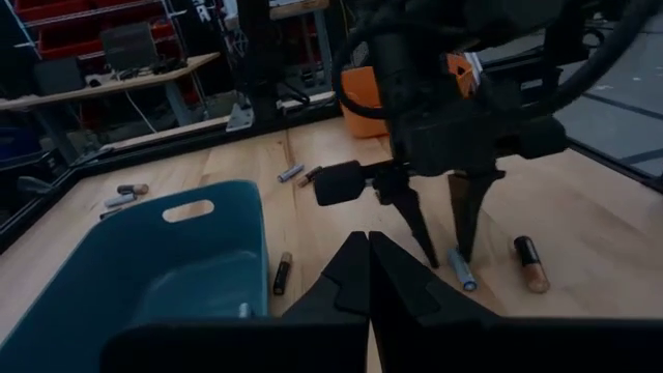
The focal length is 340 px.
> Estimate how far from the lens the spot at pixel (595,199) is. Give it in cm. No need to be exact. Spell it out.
thirty-one centimetres
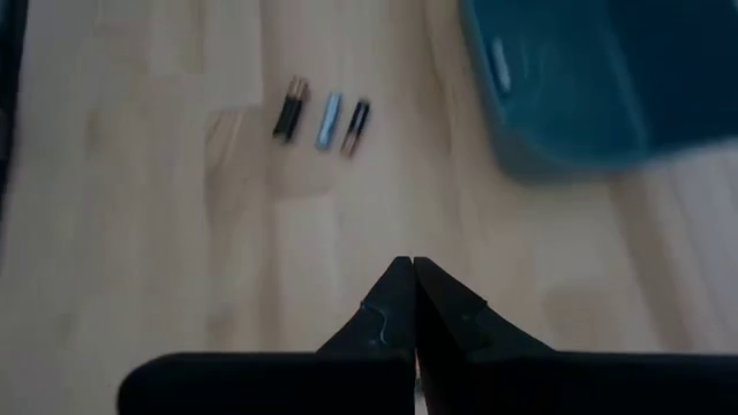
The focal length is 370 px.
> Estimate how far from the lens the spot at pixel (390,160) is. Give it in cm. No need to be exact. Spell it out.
twenty-eight centimetres
